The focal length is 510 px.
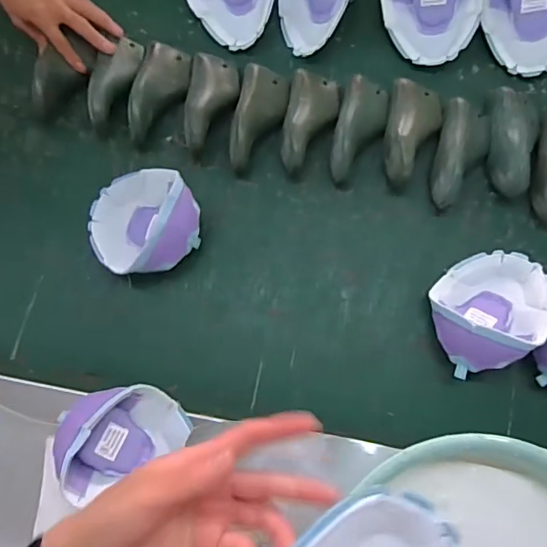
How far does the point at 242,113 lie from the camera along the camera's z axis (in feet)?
2.173

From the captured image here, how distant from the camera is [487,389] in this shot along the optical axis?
610 mm

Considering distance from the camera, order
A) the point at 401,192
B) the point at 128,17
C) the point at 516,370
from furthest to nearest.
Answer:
the point at 128,17, the point at 401,192, the point at 516,370

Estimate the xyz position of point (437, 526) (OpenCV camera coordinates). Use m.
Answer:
(0.096, 0.147, 0.294)

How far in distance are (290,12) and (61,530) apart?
0.715m

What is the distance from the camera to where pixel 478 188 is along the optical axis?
0.679 meters

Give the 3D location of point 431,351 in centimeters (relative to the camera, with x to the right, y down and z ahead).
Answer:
(19.7, 9.6, 62.5)

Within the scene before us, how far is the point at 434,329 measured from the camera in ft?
2.031

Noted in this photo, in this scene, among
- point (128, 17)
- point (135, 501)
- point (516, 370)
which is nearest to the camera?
point (135, 501)

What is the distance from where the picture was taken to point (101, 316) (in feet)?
2.104

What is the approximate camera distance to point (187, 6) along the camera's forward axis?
0.746 metres

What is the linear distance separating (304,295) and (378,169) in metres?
0.202

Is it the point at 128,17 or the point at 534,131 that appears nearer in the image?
the point at 534,131

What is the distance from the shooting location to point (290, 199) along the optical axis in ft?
2.248

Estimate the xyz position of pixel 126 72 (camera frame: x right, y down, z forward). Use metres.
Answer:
(-0.204, -0.279, 0.712)

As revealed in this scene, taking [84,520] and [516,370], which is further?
[516,370]

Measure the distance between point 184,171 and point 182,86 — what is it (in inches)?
4.58

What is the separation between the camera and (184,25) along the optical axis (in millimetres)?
759

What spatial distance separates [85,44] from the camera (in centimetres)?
71.4

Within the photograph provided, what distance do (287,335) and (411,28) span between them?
1.541 ft

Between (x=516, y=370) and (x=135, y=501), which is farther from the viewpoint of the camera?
(x=516, y=370)

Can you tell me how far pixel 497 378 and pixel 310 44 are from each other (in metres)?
0.517

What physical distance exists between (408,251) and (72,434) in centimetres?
44.9
